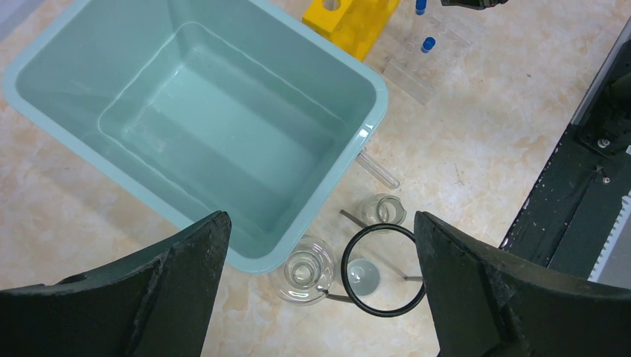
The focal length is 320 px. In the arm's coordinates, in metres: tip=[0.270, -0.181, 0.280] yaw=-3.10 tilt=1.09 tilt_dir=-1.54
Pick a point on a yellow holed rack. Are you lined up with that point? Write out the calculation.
Yellow holed rack: pixel (356, 33)
Spot straight below the gripper: (316, 238)
Gap right in the picture ≈ 0.052 m
Gap up in the picture ≈ 0.276 m
Picture right, in the arm's axes = (cos(yaw), sin(yaw)) = (cos(-3.10), sin(-3.10)) = (-0.999, -0.042)
Picture up, in the arm's axes = (-sin(yaw), cos(yaw)) = (0.042, -0.999)
Move = gap right × picture right + gap up × picture up = 0.052 × (-0.999, -0.042) + 0.276 × (0.042, -0.999) = (-0.040, -0.278) m
New position = tip + move = (0.270, -0.181) + (-0.040, -0.278) = (0.230, -0.459) m
Length of the move = √((-0.040)² + (-0.278)²) = 0.281 m
Lined up (within 0.02 m)? 0.281 ≥ 0.02, so no
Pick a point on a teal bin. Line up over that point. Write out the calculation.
Teal bin: pixel (193, 92)
Spot straight below the gripper: (316, 238)
Gap right in the picture ≈ -0.165 m
Gap up in the picture ≈ 0.191 m
Picture right, in the arm's axes = (cos(yaw), sin(yaw)) = (cos(-3.10), sin(-3.10)) = (-0.999, -0.042)
Picture up, in the arm's axes = (-sin(yaw), cos(yaw)) = (0.042, -0.999)
Move = gap right × picture right + gap up × picture up = -0.165 × (-0.999, -0.042) + 0.191 × (0.042, -0.999) = (0.173, -0.184) m
New position = tip + move = (0.270, -0.181) + (0.173, -0.184) = (0.443, -0.365) m
Length of the move = √(0.173² + (-0.184)²) = 0.253 m
Already lined up (within 0.02 m)? 0.253 ≥ 0.02, so no
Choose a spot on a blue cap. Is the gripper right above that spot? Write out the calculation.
Blue cap: pixel (430, 41)
Spot straight below the gripper: (316, 238)
Gap right in the picture ≈ 0.163 m
Gap up in the picture ≈ 0.281 m
Picture right, in the arm's axes = (cos(yaw), sin(yaw)) = (cos(-3.10), sin(-3.10)) = (-0.999, -0.042)
Picture up, in the arm's axes = (-sin(yaw), cos(yaw)) = (0.042, -0.999)
Move = gap right × picture right + gap up × picture up = 0.163 × (-0.999, -0.042) + 0.281 × (0.042, -0.999) = (-0.151, -0.288) m
New position = tip + move = (0.270, -0.181) + (-0.151, -0.288) = (0.119, -0.469) m
Length of the move = √((-0.151)² + (-0.288)²) = 0.325 m
Lined up (within 0.02 m)? 0.325 ≥ 0.02, so no
